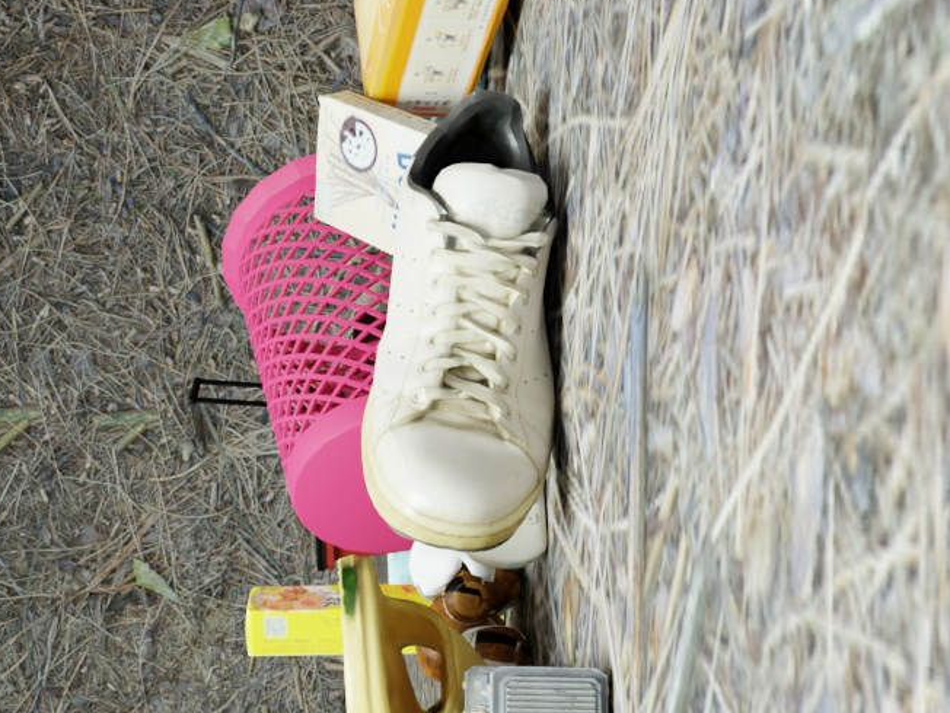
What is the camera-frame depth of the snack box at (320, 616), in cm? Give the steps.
Edges: (247, 603), (429, 603)
Actual span across the view ≈ 10.7 cm
Span in pixels = 429 − 247 = 182 px
Focal length ≈ 1340 px
Depth = focal length × actual span / span in pixels = 1340 × 10.7 / 182 = 78.8 cm
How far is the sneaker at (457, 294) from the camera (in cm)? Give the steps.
Edges: (512, 97), (434, 547)
Actual span across the view ≈ 21.0 cm
Span in pixels = √((512 − 434)² + (547 − 97)²) = 457 px
Depth = focal length × actual span / span in pixels = 1340 × 21.0 / 457 = 61.6 cm
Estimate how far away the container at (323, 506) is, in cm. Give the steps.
Edges: (193, 379), (404, 549)
Actual span across the view ≈ 20.5 cm
Span in pixels = √((404 − 193)² + (549 − 379)²) = 271 px
Depth = focal length × actual span / span in pixels = 1340 × 20.5 / 271 = 101.4 cm
